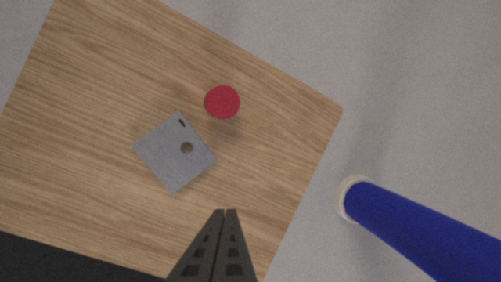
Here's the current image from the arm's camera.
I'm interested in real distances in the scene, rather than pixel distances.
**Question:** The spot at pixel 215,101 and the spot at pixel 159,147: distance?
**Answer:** 11.5 cm.

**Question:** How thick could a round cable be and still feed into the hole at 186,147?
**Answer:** 1.9 cm.

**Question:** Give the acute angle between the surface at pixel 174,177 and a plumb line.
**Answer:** 90 deg.

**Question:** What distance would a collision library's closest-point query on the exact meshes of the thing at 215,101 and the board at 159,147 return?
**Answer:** 3.3 cm.

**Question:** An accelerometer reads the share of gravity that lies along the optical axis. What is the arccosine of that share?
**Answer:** 15 deg.

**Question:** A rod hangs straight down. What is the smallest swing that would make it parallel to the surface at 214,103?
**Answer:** 90 deg.

